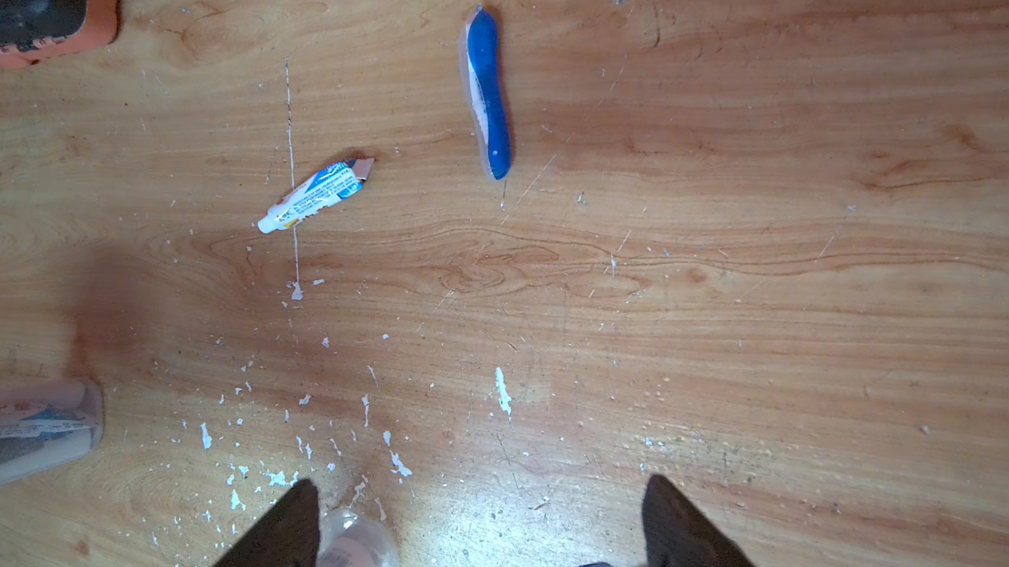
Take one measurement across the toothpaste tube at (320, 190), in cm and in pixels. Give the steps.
True size ≈ 10.1 cm
Edges: (258, 224), (373, 163)
Size in the image = √((373 - 258)² + (224 - 163)²) = 130 px
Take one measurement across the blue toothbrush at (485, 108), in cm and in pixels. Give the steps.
True size ≈ 10.7 cm
Edges: (475, 11), (494, 180)
Size in the image = √((494 - 475)² + (180 - 11)²) = 170 px
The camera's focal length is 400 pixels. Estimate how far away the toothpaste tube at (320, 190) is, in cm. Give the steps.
Depth = focal length · true size / size in the image = 400 · 10.1 / 130 = 31.1 cm
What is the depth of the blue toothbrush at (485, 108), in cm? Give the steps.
Depth = focal length · true size / size in the image = 400 · 10.7 / 170 = 25.2 cm
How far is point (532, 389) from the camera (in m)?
0.256
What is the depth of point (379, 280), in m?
0.290
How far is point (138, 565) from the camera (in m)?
0.341
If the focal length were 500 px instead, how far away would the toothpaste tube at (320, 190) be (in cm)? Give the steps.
Depth = focal length · true size / size in the image = 500 · 10.1 / 130 = 38.8 cm
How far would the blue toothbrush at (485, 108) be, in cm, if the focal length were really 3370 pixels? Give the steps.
Depth = focal length · true size / size in the image = 3370 · 10.7 / 170 = 212.1 cm
